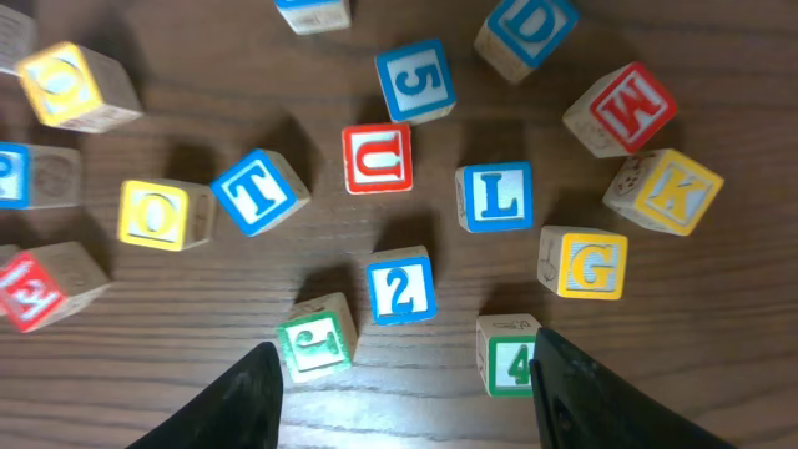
**Question:** False or true: from the camera, it is false that the block at 417,82 is left of the cube at 76,81?
**Answer:** True.

**Question:** Is 'go right' good advice for getting the gripper to the cube at 76,81, judging by the camera view?
**Answer:** No.

